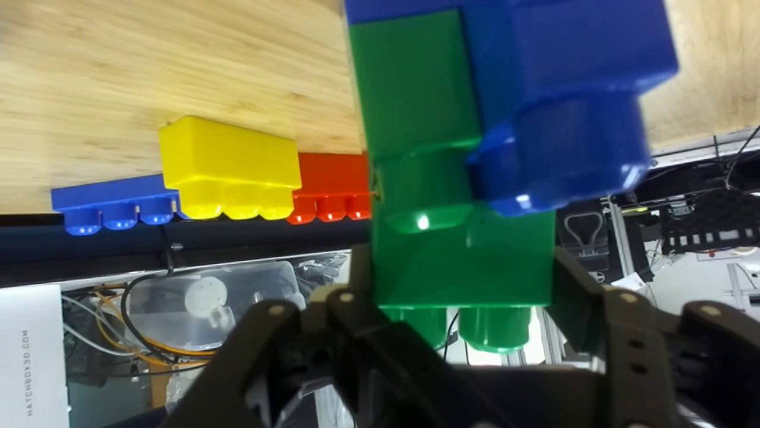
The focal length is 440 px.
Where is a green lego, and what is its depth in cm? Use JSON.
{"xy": [407, 49], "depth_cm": 12.3}
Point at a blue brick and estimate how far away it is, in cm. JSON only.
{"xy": [96, 205], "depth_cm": 37.4}
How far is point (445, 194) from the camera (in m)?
0.127
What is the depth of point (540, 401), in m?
0.087
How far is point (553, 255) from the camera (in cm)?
15.0
